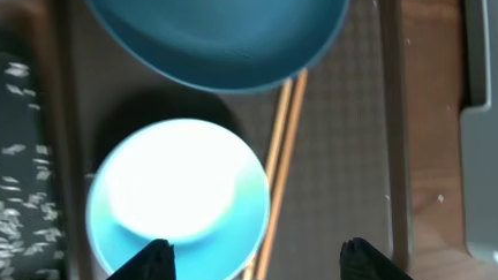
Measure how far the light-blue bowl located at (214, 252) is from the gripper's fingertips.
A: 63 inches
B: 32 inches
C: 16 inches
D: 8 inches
D
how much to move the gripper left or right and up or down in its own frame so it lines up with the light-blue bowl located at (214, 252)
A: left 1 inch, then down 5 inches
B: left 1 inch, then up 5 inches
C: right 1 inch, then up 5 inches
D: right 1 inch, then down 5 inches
A
